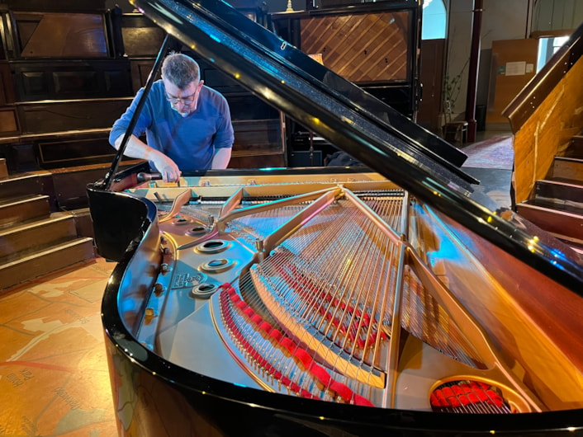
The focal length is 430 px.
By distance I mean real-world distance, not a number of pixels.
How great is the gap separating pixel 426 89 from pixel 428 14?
2138mm

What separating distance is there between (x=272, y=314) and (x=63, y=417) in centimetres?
146

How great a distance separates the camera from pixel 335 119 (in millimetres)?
1000

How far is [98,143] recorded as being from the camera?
204 inches

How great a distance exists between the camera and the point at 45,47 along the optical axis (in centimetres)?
485

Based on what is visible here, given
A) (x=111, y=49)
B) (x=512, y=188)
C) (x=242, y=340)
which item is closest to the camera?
(x=242, y=340)

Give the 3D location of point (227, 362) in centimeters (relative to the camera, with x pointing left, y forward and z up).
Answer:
(17, 114, -38)

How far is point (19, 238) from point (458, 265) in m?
3.73

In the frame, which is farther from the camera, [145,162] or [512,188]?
[512,188]

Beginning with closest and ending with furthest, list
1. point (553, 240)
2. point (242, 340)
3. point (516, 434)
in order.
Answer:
point (516, 434), point (553, 240), point (242, 340)

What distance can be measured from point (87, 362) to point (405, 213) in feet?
6.68

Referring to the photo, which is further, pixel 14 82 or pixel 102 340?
pixel 14 82

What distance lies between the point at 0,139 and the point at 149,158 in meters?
2.75

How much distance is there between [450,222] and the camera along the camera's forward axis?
199 cm

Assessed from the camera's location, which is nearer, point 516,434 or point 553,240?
point 516,434

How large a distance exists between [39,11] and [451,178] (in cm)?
530

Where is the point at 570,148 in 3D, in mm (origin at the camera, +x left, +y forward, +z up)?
(-2895, 4457, 725)

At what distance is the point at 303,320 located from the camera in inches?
51.9

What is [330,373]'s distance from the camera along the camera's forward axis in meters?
1.10

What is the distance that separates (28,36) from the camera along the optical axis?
186 inches

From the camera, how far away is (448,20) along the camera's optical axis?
1090 cm

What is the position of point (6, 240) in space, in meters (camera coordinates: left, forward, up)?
(2.46, 3.71, -0.19)

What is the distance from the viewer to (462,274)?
165cm
